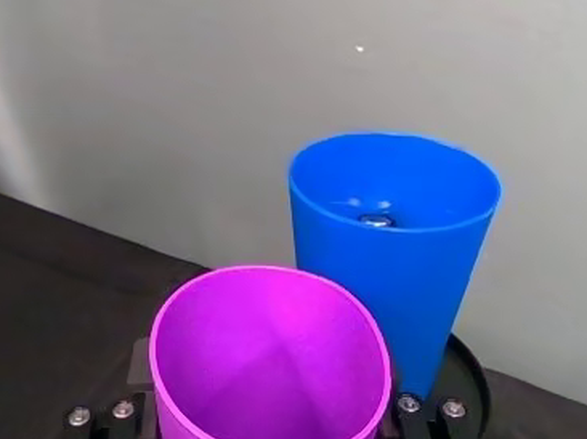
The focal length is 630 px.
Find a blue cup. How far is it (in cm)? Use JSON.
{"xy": [368, 189], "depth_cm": 22.0}
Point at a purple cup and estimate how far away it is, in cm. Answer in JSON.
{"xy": [268, 359], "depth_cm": 16.0}
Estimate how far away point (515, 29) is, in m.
0.528
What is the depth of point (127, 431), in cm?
13.3
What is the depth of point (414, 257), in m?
0.178
